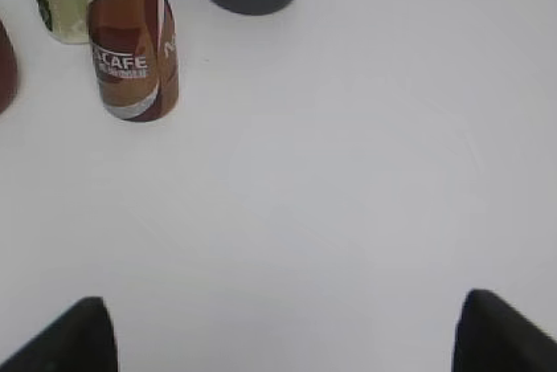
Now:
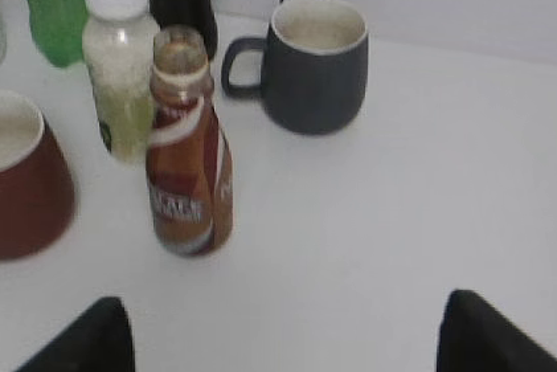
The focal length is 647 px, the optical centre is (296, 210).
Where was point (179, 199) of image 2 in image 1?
[123, 56]
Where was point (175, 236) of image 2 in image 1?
[121, 99]
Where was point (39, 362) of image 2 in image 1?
on the gripper
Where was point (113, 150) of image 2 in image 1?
[54, 28]
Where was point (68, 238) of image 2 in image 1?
[14, 112]
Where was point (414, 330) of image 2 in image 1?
[357, 180]
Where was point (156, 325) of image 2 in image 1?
[109, 184]
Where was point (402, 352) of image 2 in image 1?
[347, 199]
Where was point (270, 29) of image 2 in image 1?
out of view
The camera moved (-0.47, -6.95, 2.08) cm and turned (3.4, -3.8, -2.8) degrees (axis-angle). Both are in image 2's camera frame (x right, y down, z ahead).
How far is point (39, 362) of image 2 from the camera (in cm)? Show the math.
Match in image 1: it moves with the camera, so can't triangulate
Depth by eye ~ 9.4 cm
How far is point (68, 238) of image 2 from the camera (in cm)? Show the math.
Match in image 1: (14, 112)
Lens distortion: small
With the camera's turn undone = (14, 112) rotated by (-3.4, 3.8, 2.8) degrees = (70, 141)
Shift in y = 141 - 238 = -97 px
Pixels from centre = 141 - 210 = -69 px
Depth = (focal length * move down - pixels from centre * move ahead) / shift = (647 * (-6.95) - (-69) * 2.08) / (-97) = (-4496.65 - (-143.52)) / (-97) = -4353.13 / (-97) = 44.9 cm
